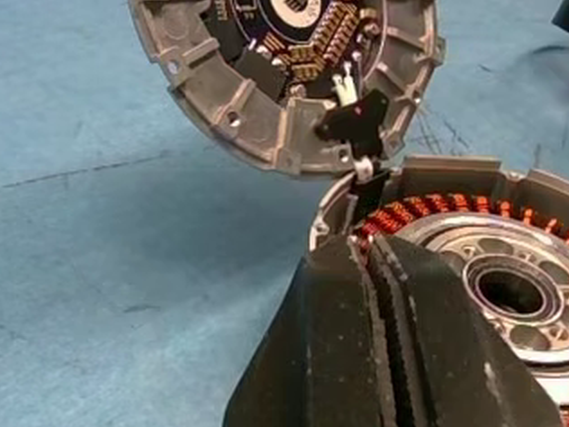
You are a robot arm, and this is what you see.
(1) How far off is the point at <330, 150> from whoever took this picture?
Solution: 7.0 inches
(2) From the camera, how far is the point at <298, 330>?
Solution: 3.0 inches
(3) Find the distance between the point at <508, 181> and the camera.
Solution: 7.7 inches
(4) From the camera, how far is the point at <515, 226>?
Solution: 7.2 inches
